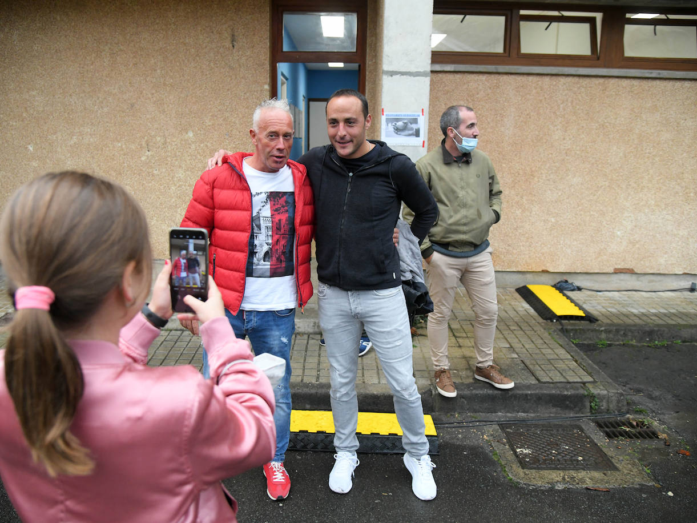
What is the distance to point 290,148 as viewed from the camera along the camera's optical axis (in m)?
2.69

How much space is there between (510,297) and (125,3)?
5471 mm

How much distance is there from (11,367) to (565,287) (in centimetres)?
632

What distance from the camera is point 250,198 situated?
2.66m

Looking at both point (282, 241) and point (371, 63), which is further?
point (371, 63)

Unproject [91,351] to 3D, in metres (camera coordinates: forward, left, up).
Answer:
(1.00, 0.50, -0.18)

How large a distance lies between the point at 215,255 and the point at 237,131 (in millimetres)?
3639

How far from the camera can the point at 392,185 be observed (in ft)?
9.18

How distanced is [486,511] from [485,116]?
4471mm

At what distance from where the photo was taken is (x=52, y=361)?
2.86 feet

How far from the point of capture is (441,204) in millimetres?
3852

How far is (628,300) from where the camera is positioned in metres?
6.19

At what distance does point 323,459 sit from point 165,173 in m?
4.13

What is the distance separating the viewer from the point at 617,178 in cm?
623

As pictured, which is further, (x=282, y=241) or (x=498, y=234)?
(x=498, y=234)

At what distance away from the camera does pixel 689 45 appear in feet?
20.3

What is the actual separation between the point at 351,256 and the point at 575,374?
2.49 meters

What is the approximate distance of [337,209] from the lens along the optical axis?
9.06ft

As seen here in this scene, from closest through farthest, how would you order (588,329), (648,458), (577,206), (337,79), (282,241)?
1. (282,241)
2. (648,458)
3. (588,329)
4. (577,206)
5. (337,79)

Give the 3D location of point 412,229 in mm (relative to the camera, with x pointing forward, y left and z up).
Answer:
(3224, -396, 197)

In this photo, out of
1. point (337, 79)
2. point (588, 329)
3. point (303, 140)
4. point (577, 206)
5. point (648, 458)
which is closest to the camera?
point (648, 458)

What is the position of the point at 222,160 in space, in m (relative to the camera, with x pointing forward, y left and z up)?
(2.74, 0.67, 0.54)

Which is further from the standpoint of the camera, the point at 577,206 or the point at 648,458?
the point at 577,206
